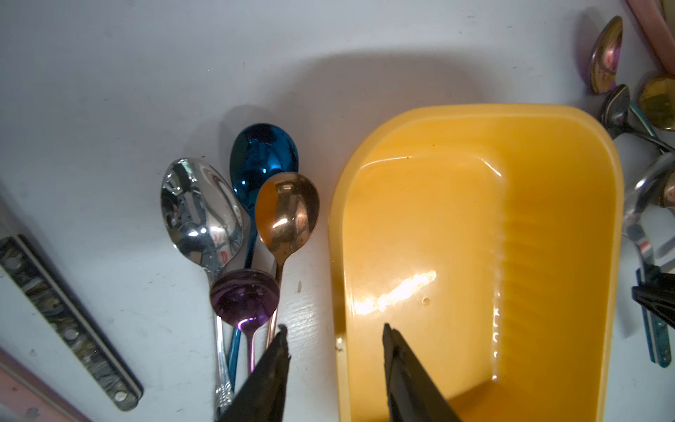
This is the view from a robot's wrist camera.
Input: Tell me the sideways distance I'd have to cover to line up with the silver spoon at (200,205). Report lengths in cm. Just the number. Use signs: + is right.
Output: -7.0
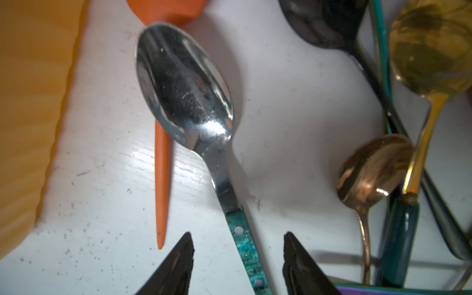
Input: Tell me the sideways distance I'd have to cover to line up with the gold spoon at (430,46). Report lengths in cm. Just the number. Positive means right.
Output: 8.5
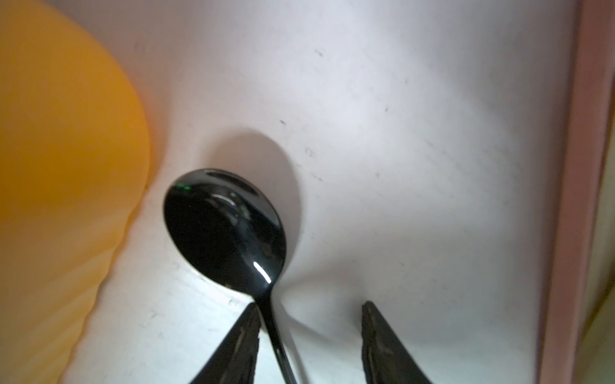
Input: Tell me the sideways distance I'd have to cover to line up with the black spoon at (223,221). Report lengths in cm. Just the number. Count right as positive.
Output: -3.0
